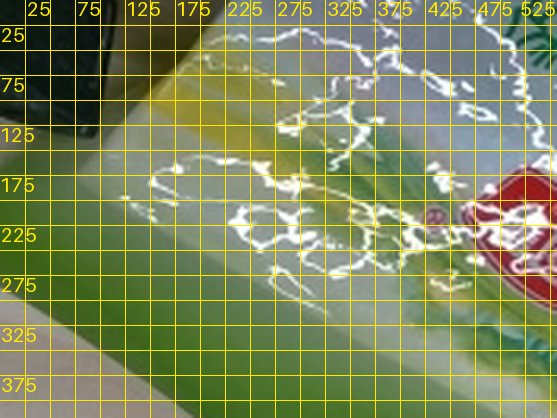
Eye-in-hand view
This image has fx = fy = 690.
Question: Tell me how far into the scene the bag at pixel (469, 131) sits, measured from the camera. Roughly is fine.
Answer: 4 inches

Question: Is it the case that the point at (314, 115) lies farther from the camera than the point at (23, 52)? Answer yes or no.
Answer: yes

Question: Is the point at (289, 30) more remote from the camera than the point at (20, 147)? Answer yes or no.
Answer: no

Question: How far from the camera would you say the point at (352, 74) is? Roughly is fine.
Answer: 4 inches

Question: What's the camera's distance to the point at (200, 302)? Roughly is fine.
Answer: 5 inches

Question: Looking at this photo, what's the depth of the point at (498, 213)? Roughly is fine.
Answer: 4 inches

